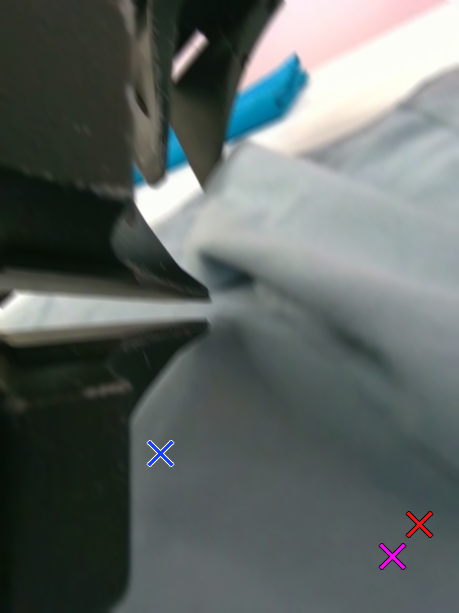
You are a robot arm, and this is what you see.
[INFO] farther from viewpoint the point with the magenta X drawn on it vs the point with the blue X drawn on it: point with the blue X drawn on it
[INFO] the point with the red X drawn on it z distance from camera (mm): 73
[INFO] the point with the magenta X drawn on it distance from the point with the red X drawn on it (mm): 9
